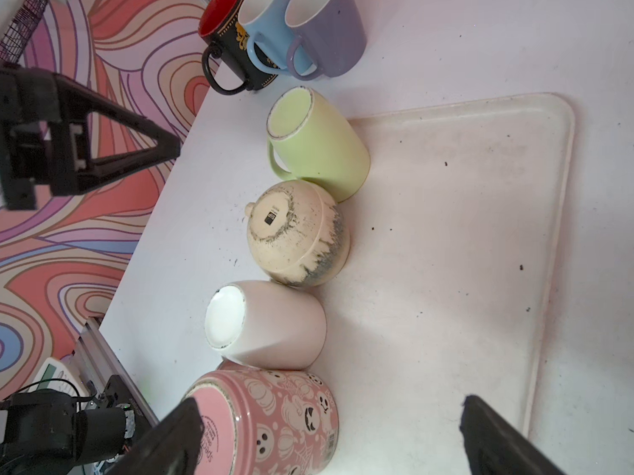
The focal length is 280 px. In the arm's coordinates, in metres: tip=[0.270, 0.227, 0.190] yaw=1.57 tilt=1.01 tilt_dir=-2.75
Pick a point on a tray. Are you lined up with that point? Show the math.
Tray: at (437, 297)
Going straight down, the gripper lands at: (435, 396)
Gap right in the image ≈ 0.014 m
Gap up in the image ≈ 0.074 m
Image right, in the arm's axes = (cos(yaw), sin(yaw)) = (cos(1.57), sin(1.57)) = (0.001, 1.000)
Image up, in the arm's axes = (-sin(yaw), cos(yaw)) = (-1.000, 0.001)
Move = gap right * image right + gap up * image up = 0.014 * (0.001, 1.000) + 0.074 * (-1.000, 0.001) = (-0.074, 0.014) m
Goal = tip + move = (0.270, 0.227) + (-0.074, 0.014) = (0.196, 0.241) m
Distance to move = sqrt((-0.074)^2 + 0.014^2) = 0.075 m
Lined up (within 0.02 m)? 0.075 >= 0.02, so no
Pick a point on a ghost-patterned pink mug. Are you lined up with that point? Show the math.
Ghost-patterned pink mug: at (270, 419)
Going straight down, the gripper lands at: (435, 396)
Gap right in the image ≈ -0.092 m
Gap up in the image ≈ -0.011 m
Image right, in the arm's axes = (cos(yaw), sin(yaw)) = (cos(1.57), sin(1.57)) = (0.001, 1.000)
Image up, in the arm's axes = (-sin(yaw), cos(yaw)) = (-1.000, 0.001)
Move = gap right * image right + gap up * image up = -0.092 * (0.001, 1.000) + (-0.011) * (-1.000, 0.001) = (0.011, -0.092) m
Goal = tip + move = (0.270, 0.227) + (0.011, -0.092) = (0.281, 0.135) m
Distance to move = sqrt(0.011^2 + (-0.092)^2) = 0.093 m
Lined up (within 0.02 m)? 0.093 >= 0.02, so no
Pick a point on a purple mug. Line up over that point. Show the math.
Purple mug: at (324, 20)
Going straight down, the gripper lands at: (435, 396)
Gap right in the image ≈ -0.050 m
Gap up in the image ≈ 0.391 m
Image right, in the arm's axes = (cos(yaw), sin(yaw)) = (cos(1.57), sin(1.57)) = (0.001, 1.000)
Image up, in the arm's axes = (-sin(yaw), cos(yaw)) = (-1.000, 0.001)
Move = gap right * image right + gap up * image up = -0.050 * (0.001, 1.000) + 0.391 * (-1.000, 0.001) = (-0.391, -0.050) m
Goal = tip + move = (0.270, 0.227) + (-0.391, -0.050) = (-0.121, 0.177) m
Distance to move = sqrt((-0.391)^2 + (-0.050)^2) = 0.394 m
Lined up already (within 0.02 m)? 0.394 >= 0.02, so no
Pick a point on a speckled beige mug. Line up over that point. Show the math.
Speckled beige mug: at (298, 237)
Going straight down, the gripper lands at: (435, 396)
Gap right in the image ≈ -0.081 m
Gap up in the image ≈ 0.122 m
Image right, in the arm's axes = (cos(yaw), sin(yaw)) = (cos(1.57), sin(1.57)) = (0.001, 1.000)
Image up, in the arm's axes = (-sin(yaw), cos(yaw)) = (-1.000, 0.001)
Move = gap right * image right + gap up * image up = -0.081 * (0.001, 1.000) + 0.122 * (-1.000, 0.001) = (-0.122, -0.081) m
Goal = tip + move = (0.270, 0.227) + (-0.122, -0.081) = (0.148, 0.146) m
Distance to move = sqrt((-0.122)^2 + (-0.081)^2) = 0.146 m
Lined up already (within 0.02 m)? 0.146 >= 0.02, so no
